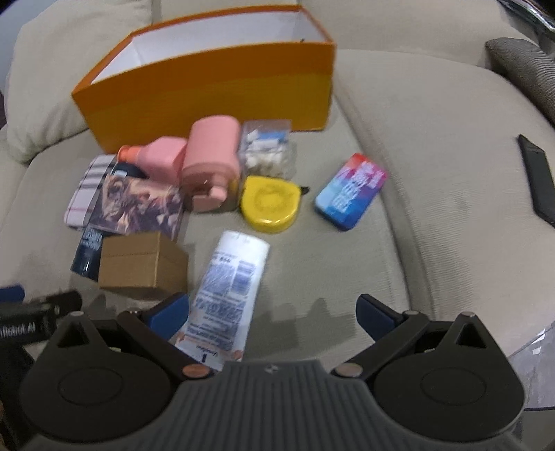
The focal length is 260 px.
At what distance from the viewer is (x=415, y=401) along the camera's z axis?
0.136 feet

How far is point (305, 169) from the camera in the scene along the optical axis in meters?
0.27

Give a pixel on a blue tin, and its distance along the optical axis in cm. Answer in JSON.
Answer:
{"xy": [350, 191], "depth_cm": 24.1}

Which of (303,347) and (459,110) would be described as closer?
(303,347)

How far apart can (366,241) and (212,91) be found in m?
0.21

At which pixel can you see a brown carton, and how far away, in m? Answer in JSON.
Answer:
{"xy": [142, 263], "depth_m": 0.166}

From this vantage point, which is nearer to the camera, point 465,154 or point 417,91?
point 465,154

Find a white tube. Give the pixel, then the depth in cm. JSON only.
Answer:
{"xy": [228, 291], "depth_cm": 19.2}

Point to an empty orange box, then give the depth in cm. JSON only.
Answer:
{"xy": [215, 86], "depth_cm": 22.5}

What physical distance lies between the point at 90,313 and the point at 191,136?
20.9cm

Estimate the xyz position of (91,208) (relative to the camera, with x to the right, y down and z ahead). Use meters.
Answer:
(-0.211, -0.028, 0.240)

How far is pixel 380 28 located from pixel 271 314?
2.156 feet

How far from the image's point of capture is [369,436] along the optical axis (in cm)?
3.4

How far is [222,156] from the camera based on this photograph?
0.21 metres

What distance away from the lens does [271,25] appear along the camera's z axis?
1.056ft

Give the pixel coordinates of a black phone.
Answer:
(537, 176)

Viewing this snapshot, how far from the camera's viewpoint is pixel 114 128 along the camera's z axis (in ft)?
0.82

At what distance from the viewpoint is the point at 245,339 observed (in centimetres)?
18.7

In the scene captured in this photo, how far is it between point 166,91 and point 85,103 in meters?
0.11

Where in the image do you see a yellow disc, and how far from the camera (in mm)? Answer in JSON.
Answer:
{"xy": [270, 203], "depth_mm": 227}

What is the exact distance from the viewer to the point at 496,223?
0.725 ft

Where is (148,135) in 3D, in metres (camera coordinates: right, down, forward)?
(-0.154, -0.117, 0.269)

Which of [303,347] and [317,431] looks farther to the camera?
[303,347]
